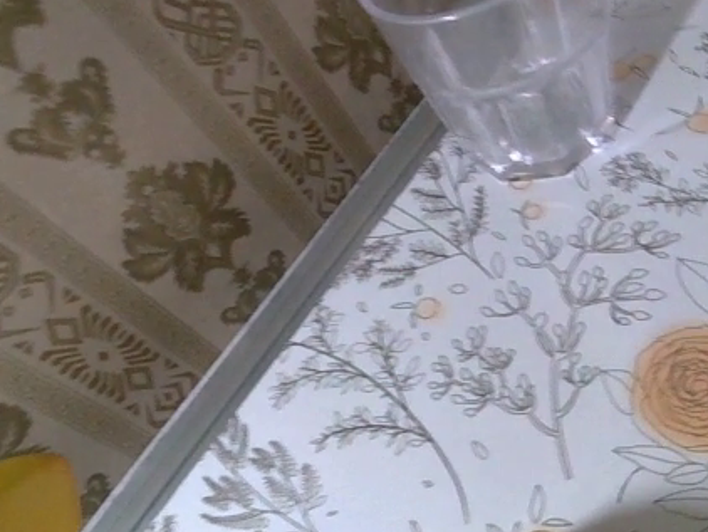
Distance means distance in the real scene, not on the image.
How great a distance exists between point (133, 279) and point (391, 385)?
140mm

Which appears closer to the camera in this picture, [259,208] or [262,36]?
[262,36]

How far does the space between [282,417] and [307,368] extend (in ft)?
0.067

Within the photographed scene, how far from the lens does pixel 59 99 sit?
0.851ft

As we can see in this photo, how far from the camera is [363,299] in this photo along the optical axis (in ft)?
0.863

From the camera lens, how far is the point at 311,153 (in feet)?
1.154

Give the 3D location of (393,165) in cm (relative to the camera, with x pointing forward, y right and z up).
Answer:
(30.5, 1.9, 4.7)

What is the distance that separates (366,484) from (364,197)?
0.133 m

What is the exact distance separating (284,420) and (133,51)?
163mm

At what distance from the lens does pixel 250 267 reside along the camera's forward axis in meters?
0.349

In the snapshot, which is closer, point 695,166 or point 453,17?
point 453,17

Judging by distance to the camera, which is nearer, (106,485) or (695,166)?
(695,166)

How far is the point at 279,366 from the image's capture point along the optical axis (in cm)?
26.4

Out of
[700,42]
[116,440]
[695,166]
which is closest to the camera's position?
[695,166]

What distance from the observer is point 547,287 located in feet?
0.744

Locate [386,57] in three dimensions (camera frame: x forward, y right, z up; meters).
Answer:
(0.366, 0.019, 0.118)

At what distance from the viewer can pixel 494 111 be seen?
22.4 centimetres

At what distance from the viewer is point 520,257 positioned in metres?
0.239

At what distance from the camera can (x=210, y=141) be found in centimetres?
31.0

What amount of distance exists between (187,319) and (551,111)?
205 mm

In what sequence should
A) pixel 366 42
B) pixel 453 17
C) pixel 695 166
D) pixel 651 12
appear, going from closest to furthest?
1. pixel 453 17
2. pixel 695 166
3. pixel 651 12
4. pixel 366 42

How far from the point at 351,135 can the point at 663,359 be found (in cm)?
22.2

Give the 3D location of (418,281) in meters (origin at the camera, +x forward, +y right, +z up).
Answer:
(0.255, 0.025, -0.006)
